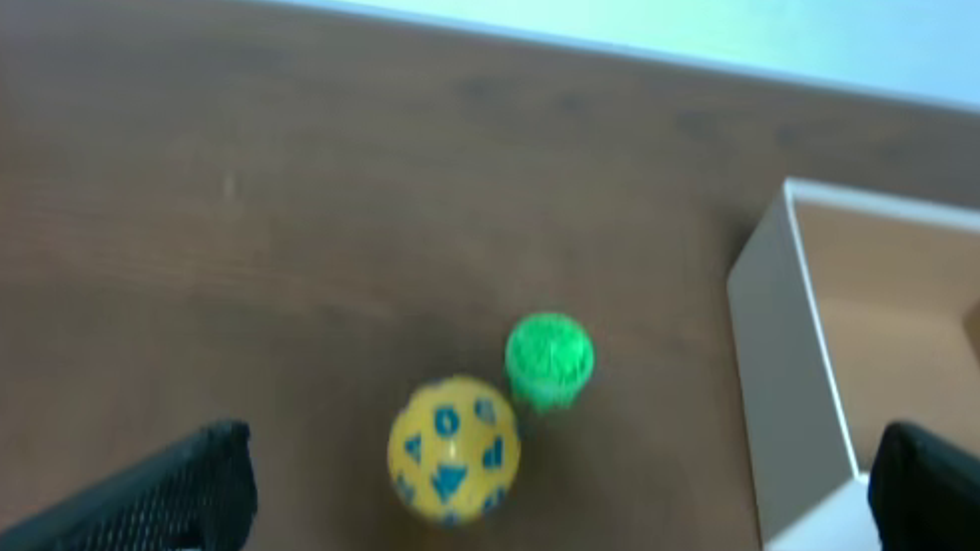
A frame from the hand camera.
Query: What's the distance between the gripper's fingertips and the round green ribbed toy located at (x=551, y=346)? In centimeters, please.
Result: Something like 28.1 centimeters.
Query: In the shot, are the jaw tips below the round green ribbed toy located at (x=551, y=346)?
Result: Yes.
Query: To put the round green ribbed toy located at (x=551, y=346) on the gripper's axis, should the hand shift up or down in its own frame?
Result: It's down in the gripper's frame.
